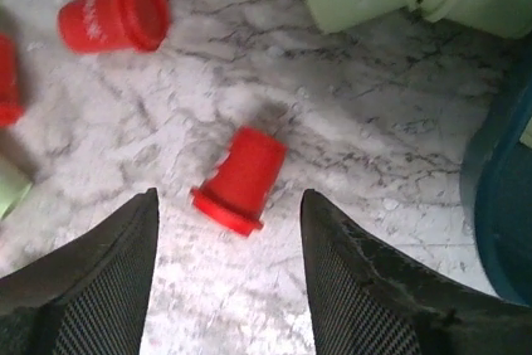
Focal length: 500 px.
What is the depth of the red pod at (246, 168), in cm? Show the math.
Actual size ≈ 4.2 cm
Endpoints: (220, 222), (264, 133)
Size in pixels = √((264 - 220)² + (222 - 133)²) = 99 px
Depth = focal length × actual size / size in pixels = 500 × 4.2 / 99 = 21.2 cm
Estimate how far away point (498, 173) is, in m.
0.157
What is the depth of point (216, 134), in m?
0.239
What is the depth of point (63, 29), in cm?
22.0
